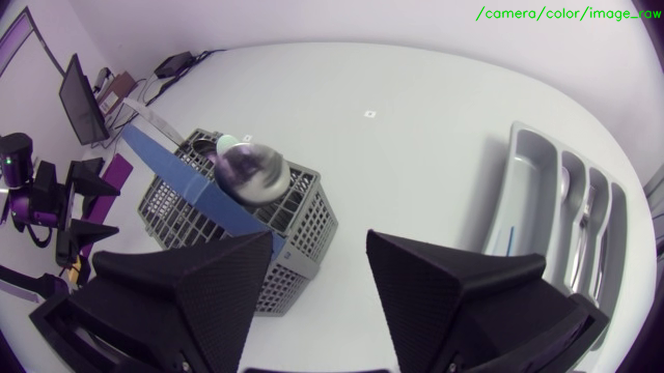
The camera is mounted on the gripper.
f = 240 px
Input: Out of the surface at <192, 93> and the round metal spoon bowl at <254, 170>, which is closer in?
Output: round metal spoon bowl at <254, 170>
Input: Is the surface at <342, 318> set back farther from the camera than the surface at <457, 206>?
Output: Nope.
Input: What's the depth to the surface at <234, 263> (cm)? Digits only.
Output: 7.3
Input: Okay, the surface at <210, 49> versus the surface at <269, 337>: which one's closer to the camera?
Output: surface at <269, 337>
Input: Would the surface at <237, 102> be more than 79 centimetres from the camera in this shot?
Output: Nope.
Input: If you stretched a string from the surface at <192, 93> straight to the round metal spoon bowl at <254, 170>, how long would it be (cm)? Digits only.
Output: 69.8
